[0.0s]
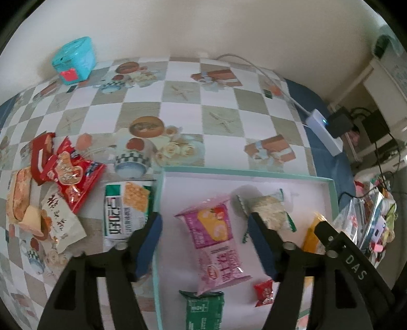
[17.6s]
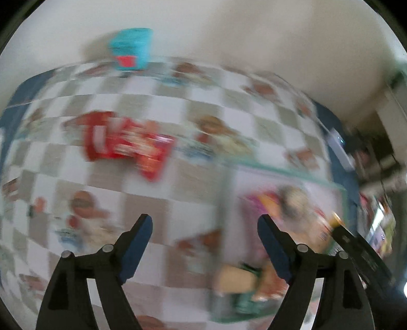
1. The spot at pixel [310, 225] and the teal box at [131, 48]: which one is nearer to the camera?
spot at pixel [310, 225]
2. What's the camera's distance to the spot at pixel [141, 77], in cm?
28.9
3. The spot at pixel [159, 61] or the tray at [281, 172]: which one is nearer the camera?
tray at [281, 172]
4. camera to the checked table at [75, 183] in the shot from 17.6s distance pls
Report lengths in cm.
18.9
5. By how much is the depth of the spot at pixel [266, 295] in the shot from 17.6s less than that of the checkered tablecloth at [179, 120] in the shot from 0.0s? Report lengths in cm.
10.1
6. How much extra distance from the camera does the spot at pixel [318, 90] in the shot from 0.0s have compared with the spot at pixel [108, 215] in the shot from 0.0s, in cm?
24.4
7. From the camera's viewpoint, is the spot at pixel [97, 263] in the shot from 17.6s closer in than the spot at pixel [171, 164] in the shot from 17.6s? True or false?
True
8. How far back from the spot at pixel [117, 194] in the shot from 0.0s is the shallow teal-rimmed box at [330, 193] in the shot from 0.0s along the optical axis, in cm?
7.0
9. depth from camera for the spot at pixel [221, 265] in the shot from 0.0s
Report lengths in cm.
13.3
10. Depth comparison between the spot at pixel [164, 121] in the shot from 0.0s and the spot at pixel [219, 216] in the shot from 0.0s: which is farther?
spot at pixel [164, 121] in the shot from 0.0s
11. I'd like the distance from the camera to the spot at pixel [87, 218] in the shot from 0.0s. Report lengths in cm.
15.6
